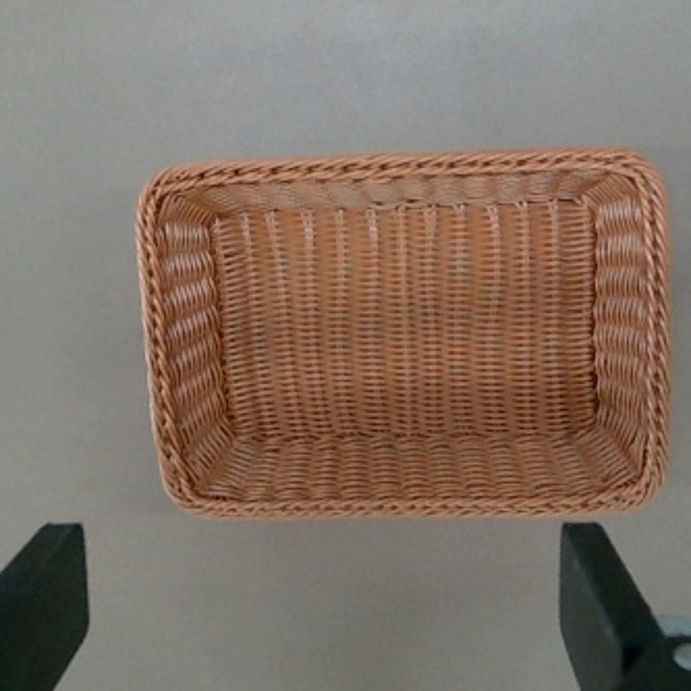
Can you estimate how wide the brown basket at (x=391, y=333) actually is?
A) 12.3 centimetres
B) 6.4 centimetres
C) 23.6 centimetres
C

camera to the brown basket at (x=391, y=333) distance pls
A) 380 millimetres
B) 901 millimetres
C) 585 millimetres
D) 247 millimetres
C

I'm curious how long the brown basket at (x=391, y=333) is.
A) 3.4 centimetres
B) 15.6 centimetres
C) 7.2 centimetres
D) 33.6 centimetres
D

